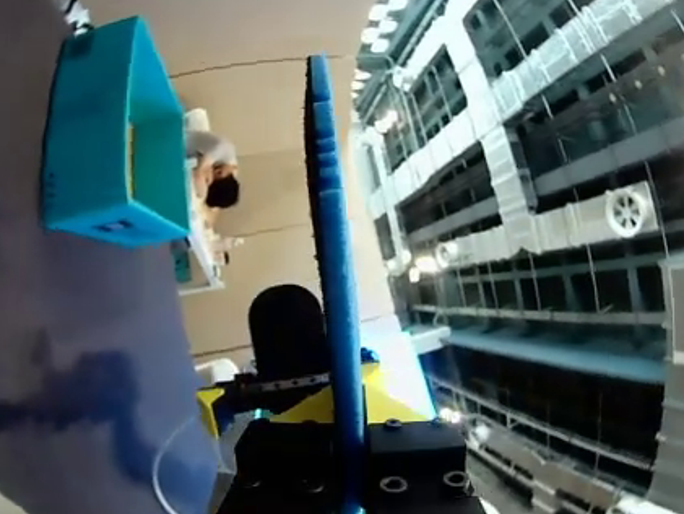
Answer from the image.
Input: I want to know how far the spot at (x=384, y=308) is from the camera. In m, please.
Output: 2.56 m
Input: What's the z-distance of the spot at (x=419, y=101) from the camera, in m?
Output: 6.19 m
Input: Depth comparison between the spot at (x=489, y=256) and the spot at (x=329, y=166): which is farther?
Output: the spot at (x=489, y=256)
Input: Tell me the distance from the camera to the spot at (x=499, y=280). In m, please.
Output: 5.83 m
Input: Work out how far the spot at (x=582, y=82) is from the camera's viewpoint. In m, please.
Output: 3.22 m
